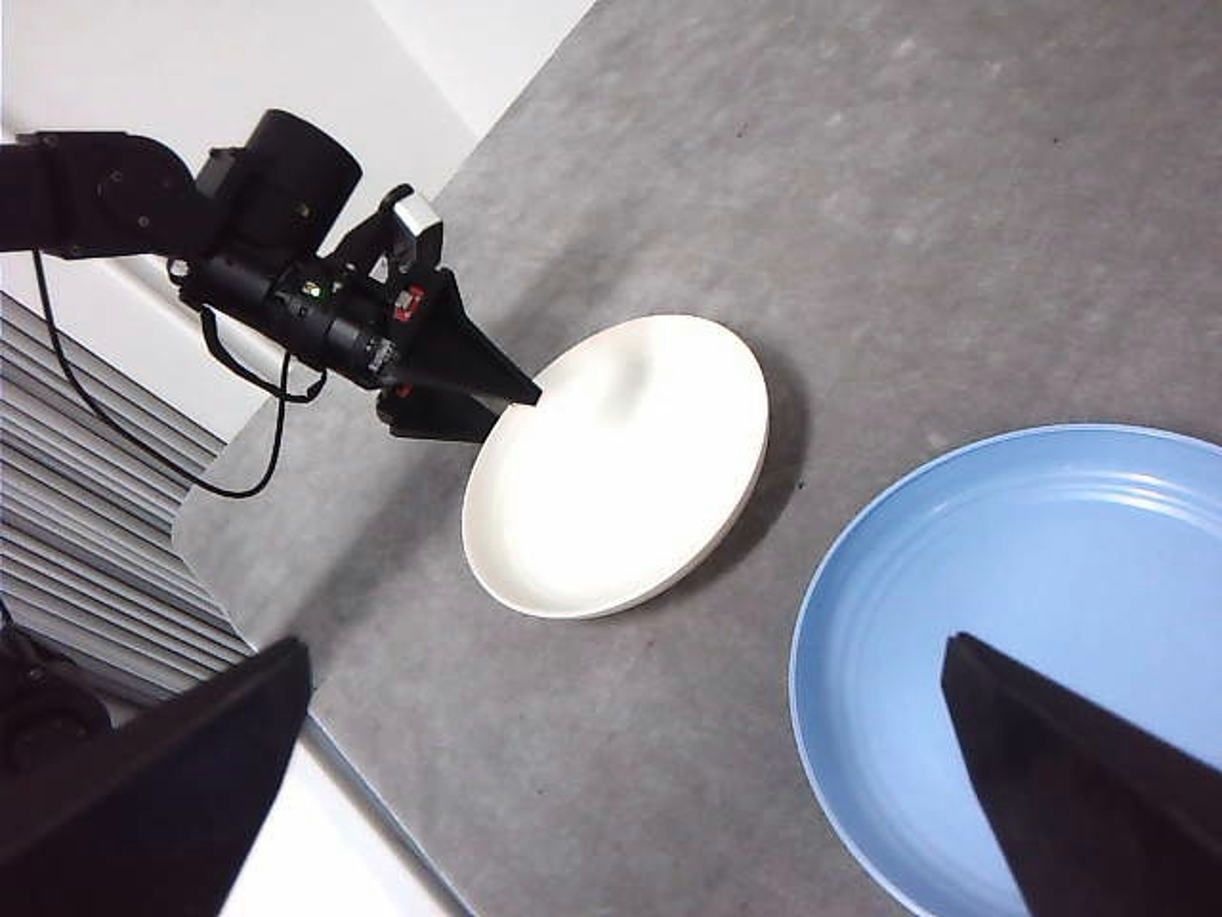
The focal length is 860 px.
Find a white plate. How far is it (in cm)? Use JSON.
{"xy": [604, 488], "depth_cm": 48.6}
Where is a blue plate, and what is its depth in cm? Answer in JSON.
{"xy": [1058, 543], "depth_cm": 33.9}
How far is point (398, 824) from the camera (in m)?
0.45
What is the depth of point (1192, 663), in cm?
29.9
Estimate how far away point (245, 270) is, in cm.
41.1
